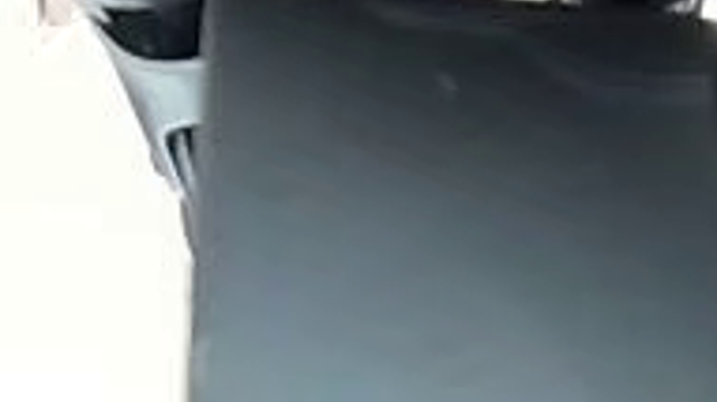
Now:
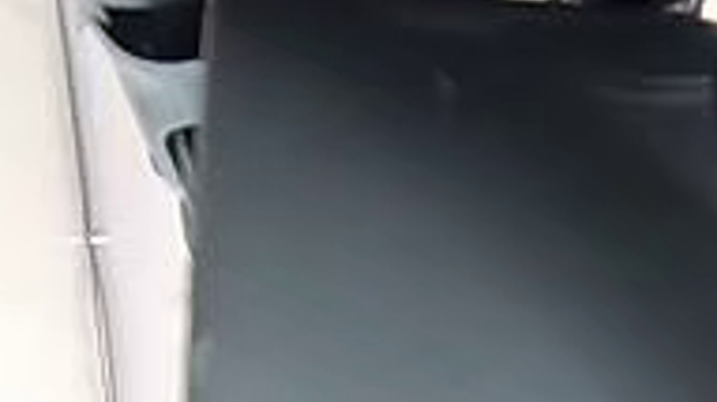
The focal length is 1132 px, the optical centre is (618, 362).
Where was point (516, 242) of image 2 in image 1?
moved
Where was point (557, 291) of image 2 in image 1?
moved
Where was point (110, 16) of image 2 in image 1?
on the gripper
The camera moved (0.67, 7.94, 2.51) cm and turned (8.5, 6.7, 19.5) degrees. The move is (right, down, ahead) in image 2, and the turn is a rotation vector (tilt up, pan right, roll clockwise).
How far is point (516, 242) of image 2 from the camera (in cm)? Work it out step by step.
Match in image 1: it moved, so can't triangulate
Estimated depth: about 7.7 cm
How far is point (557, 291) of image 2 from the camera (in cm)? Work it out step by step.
Match in image 1: it moved, so can't triangulate
Estimated depth: about 7.7 cm
